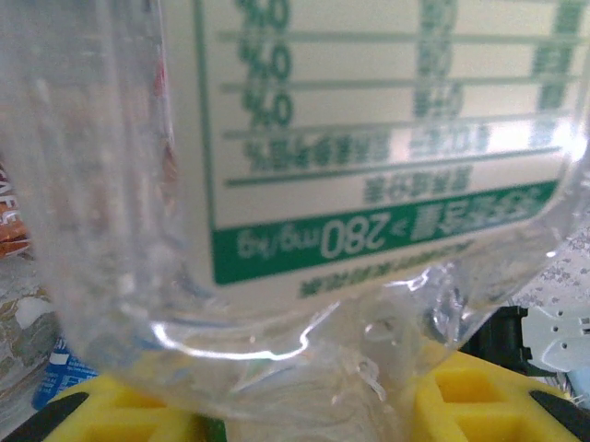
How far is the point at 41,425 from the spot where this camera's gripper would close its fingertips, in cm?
5.6

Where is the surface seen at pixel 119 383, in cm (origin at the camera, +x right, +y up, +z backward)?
(-3.3, -2.9, -6.5)

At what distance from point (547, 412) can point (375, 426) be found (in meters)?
0.028

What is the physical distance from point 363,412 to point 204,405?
0.026 m

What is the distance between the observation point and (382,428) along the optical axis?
0.189 feet

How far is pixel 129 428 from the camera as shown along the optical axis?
54mm

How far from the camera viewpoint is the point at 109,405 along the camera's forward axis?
0.060 m

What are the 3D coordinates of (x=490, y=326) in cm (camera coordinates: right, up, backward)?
(23.7, -13.0, -44.5)

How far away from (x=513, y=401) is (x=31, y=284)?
27.6 centimetres

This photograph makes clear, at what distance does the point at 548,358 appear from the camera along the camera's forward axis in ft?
1.255

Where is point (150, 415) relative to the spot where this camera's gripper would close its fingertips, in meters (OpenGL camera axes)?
(-0.025, 0.004, 0.036)

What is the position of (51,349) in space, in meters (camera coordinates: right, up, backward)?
(-0.163, -0.084, -0.235)

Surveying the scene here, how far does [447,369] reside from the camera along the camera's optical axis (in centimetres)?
7.0

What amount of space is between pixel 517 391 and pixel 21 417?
0.897 feet

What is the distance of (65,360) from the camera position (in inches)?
7.84

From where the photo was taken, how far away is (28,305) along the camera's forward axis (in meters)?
0.232

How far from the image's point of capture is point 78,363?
7.80 inches

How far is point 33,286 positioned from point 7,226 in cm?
6.2

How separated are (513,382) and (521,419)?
1.0 cm

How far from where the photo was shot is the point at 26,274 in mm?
236
